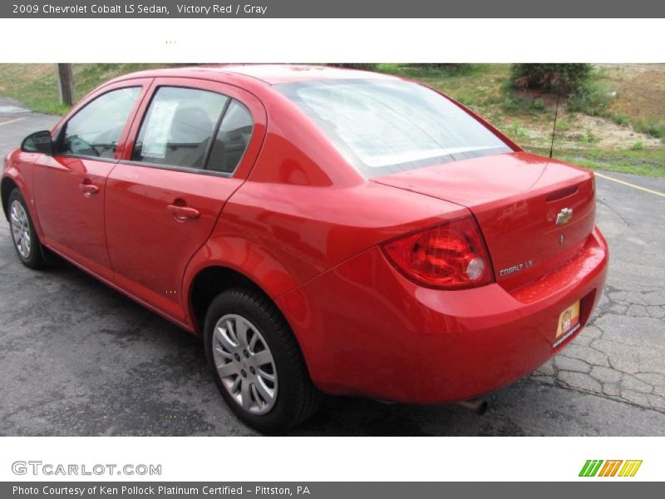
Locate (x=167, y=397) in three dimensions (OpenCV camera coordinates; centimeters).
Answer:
(-85, 77, 290)

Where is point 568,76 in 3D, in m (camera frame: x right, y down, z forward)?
(7.00, -5.10, 16.56)

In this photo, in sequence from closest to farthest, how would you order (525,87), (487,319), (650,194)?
(487,319)
(650,194)
(525,87)

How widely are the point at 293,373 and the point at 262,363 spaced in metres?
0.21

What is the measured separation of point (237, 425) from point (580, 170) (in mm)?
2068

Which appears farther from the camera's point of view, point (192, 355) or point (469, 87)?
point (469, 87)

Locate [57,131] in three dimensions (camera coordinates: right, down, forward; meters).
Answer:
(-1.96, -0.84, 3.99)

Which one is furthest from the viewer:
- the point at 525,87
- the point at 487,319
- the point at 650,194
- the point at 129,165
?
the point at 525,87

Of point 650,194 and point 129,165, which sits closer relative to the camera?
point 129,165

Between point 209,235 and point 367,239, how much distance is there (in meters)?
0.90

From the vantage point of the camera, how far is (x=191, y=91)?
297cm

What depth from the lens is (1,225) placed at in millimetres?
5797

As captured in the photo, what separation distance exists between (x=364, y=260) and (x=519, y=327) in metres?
0.64

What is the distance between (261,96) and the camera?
2.60 meters

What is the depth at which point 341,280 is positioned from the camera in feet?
6.84

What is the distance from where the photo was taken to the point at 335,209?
7.04ft

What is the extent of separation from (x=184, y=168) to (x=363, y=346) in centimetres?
139

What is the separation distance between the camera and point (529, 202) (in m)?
2.23

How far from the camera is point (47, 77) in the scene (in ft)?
81.2

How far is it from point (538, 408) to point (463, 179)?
1291 mm

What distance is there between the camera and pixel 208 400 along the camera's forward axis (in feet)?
9.50

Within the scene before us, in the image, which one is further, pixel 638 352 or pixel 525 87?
pixel 525 87

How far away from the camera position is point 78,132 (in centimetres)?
382
